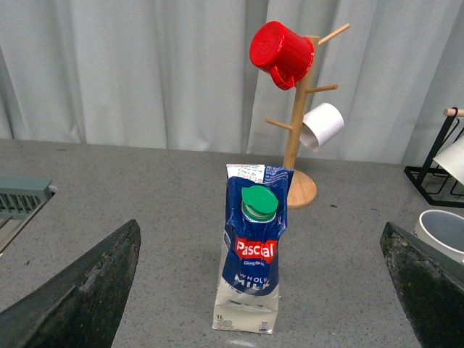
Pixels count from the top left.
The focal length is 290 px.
Question: Tell me how much farther the gripper must advance to line up with the red cup located at x=283, y=54.
(a) 50.7 centimeters (b) 74.1 centimeters (c) 34.6 centimeters
Answer: c

Question: what sideways move puts the gripper in line with the red cup located at x=283, y=54?
(a) right by 6.0 centimeters (b) left by 6.0 centimeters
Answer: a

